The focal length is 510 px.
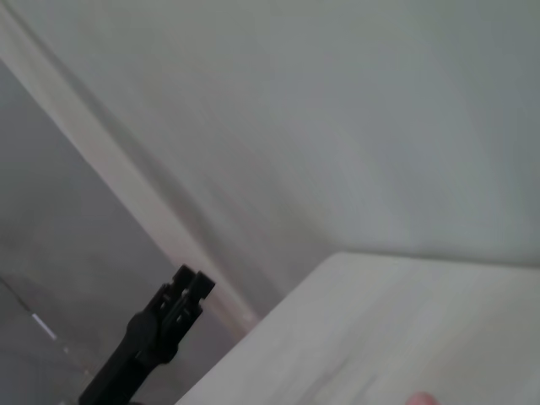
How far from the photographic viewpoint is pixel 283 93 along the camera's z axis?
2.125 ft

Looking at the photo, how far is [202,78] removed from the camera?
2.618 ft

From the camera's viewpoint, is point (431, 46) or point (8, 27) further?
point (8, 27)

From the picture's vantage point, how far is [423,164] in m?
0.531

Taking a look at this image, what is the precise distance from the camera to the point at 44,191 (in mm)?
1521

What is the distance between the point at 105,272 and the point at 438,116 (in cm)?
133.0

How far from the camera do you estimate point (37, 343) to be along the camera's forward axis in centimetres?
161.0

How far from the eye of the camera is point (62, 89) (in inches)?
53.97

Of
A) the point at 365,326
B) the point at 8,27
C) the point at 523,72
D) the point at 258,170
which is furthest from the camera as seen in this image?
the point at 8,27

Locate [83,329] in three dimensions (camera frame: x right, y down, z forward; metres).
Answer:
(-0.601, 0.395, 1.616)

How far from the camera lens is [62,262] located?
5.142 feet

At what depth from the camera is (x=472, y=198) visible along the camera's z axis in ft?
1.667

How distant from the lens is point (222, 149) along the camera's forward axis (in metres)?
0.924

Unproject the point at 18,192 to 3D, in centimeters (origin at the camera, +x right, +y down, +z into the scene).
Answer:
(-75.2, -3.2, 151.1)

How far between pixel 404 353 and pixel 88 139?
115.8 centimetres

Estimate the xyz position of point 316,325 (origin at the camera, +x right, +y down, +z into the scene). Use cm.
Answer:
(5.2, 15.4, 64.9)

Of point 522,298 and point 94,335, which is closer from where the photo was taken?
point 522,298

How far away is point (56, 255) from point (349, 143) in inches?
48.62

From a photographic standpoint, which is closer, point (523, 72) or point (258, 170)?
point (523, 72)

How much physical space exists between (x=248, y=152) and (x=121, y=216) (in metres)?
0.830

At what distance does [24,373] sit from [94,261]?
420mm

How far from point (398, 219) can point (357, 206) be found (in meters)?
0.073

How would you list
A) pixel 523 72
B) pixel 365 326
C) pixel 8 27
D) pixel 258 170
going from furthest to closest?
pixel 8 27 → pixel 258 170 → pixel 365 326 → pixel 523 72
